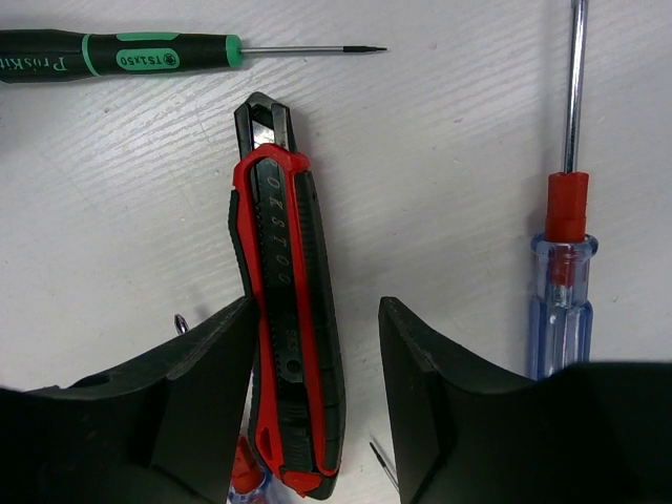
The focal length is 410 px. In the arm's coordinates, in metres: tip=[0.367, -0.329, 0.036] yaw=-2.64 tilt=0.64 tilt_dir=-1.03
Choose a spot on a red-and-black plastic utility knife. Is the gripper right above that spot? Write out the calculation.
Red-and-black plastic utility knife: pixel (281, 263)
Going straight down, the gripper lands at: (316, 305)
Offset right in the picture: about -0.011 m
Offset up in the picture: about 0.017 m
Picture right, in the arm's axes = (cos(yaw), sin(yaw)) = (cos(-2.64), sin(-2.64)) = (-0.877, -0.481)
Picture up, in the arm's axes = (-sin(yaw), cos(yaw)) = (0.481, -0.877)
Move = offset right * picture right + offset up * picture up = -0.011 * (-0.877, -0.481) + 0.017 * (0.481, -0.877) = (0.018, -0.010) m
Target = tip + move = (0.367, -0.329) + (0.018, -0.010) = (0.385, -0.339) m
Length of the move = sqrt(0.018^2 + (-0.010)^2) = 0.021 m
Lined up (within 0.02 m)? 0.021 >= 0.02, so no
